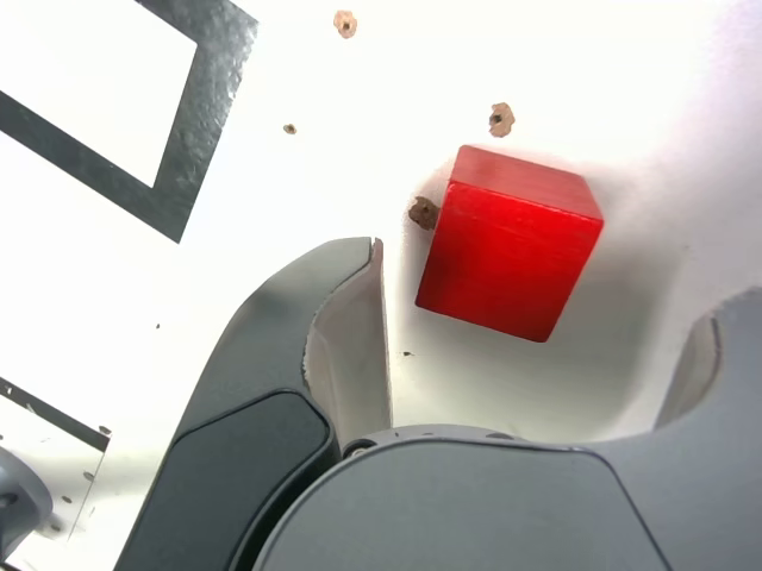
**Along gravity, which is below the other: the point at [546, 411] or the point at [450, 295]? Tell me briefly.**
It's the point at [546, 411].

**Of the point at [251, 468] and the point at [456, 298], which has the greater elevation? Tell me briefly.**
It's the point at [251, 468].

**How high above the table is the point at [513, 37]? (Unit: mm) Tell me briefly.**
Its height is 0 millimetres.

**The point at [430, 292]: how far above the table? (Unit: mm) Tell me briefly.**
Its height is 39 millimetres.

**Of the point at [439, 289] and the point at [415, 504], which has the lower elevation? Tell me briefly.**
The point at [439, 289] is lower.

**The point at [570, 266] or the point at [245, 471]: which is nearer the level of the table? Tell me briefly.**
The point at [570, 266] is lower.

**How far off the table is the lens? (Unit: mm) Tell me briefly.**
It's 154 millimetres up.

